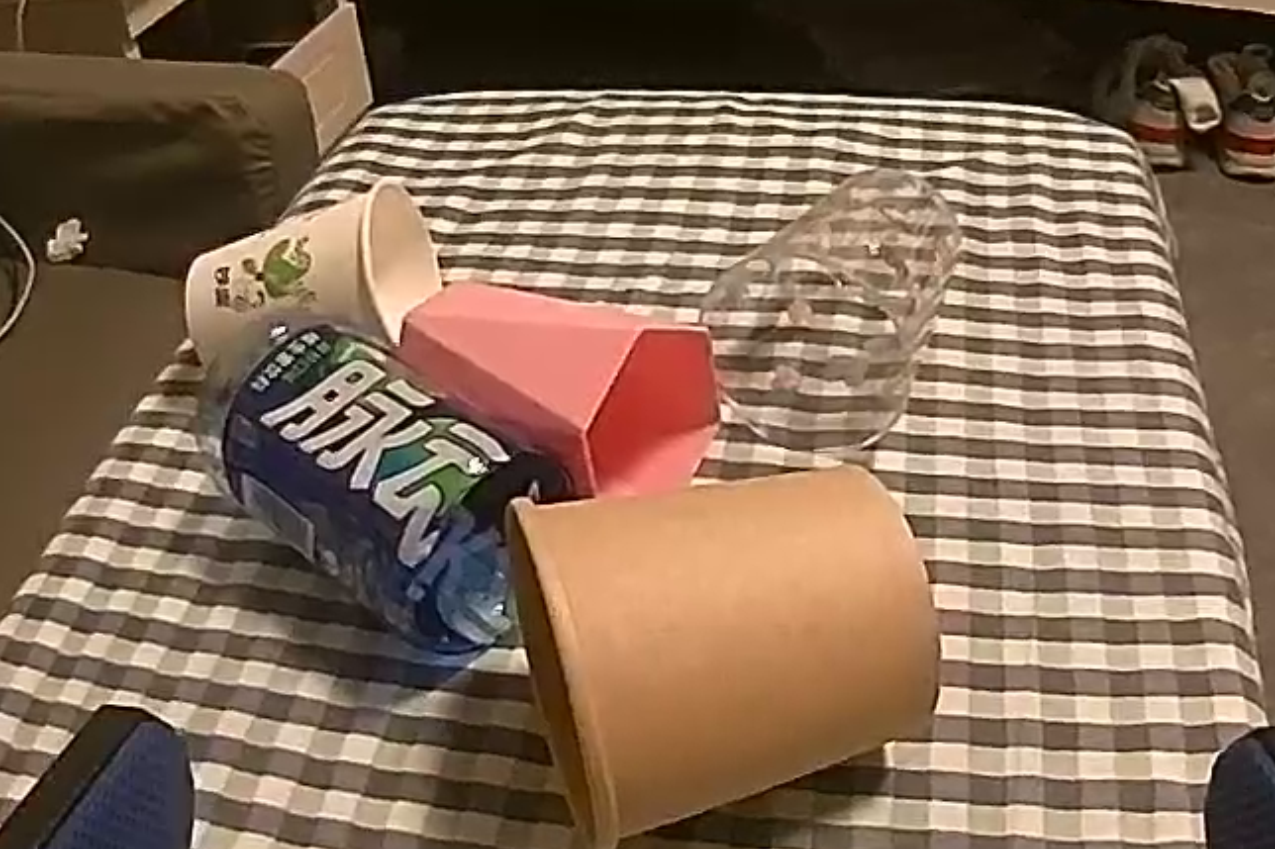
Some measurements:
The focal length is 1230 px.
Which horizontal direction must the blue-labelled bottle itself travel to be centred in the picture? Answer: Right.
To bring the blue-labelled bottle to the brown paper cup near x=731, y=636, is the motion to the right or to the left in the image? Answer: Right.
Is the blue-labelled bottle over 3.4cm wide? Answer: Yes.
